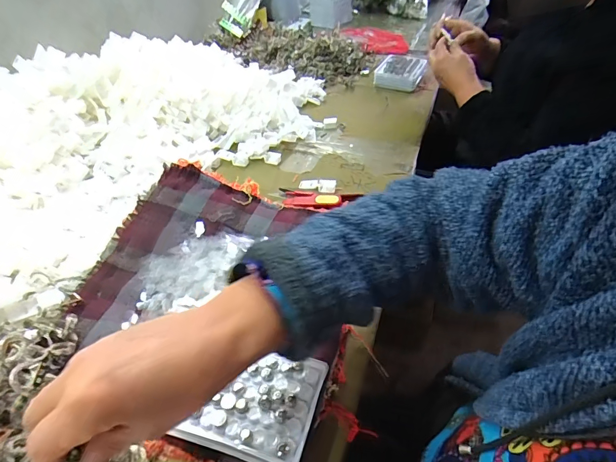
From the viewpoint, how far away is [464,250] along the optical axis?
11.01 inches

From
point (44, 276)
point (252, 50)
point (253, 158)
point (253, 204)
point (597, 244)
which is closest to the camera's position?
point (597, 244)

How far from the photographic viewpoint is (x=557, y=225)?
240mm

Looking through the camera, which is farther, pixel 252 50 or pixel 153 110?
pixel 252 50

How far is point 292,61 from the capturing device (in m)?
0.966

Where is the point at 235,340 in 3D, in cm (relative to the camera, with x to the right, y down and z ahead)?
(-4.4, 6.7, 23.6)

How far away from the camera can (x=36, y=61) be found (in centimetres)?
64.1

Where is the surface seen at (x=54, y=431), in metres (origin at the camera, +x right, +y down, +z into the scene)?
(-0.126, 0.100, 0.195)

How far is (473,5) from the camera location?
1.308m

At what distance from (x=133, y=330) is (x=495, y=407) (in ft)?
0.822

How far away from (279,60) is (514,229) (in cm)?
89.4

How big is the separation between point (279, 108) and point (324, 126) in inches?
3.65

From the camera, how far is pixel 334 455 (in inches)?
12.85

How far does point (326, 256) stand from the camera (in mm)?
274

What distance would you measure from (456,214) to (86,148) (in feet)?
1.982

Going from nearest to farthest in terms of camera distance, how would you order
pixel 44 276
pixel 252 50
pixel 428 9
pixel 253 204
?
pixel 44 276
pixel 253 204
pixel 252 50
pixel 428 9

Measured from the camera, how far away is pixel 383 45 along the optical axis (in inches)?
44.86

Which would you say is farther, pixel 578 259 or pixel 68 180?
pixel 68 180

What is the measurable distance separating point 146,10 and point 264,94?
0.421 metres

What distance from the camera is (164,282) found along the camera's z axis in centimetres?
44.0

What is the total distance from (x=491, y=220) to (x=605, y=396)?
124 mm

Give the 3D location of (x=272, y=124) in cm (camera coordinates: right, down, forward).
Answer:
(-6.7, -20.1, 73.6)

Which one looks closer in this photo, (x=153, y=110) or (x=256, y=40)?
(x=153, y=110)
